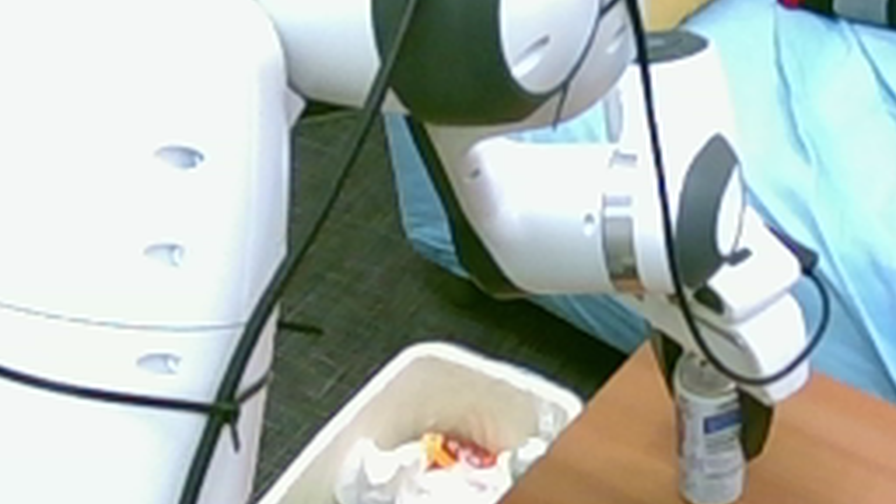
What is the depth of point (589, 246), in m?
0.851
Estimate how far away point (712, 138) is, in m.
0.872
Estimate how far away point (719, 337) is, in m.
1.002
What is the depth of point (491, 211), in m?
0.836
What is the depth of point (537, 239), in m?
0.856
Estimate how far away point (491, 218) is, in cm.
84.3
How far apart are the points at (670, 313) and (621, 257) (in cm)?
20.3
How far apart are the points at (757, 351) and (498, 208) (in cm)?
21.8
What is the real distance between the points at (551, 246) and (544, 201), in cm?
2.8
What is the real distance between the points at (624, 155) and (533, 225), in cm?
7.0
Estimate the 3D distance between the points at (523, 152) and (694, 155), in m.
0.109
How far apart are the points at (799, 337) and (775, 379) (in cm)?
3.4
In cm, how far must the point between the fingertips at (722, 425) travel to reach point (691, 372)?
5.0
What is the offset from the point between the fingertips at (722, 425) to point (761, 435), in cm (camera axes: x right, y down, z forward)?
2.7, 0.7, -4.6
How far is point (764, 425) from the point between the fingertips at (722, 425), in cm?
6.0
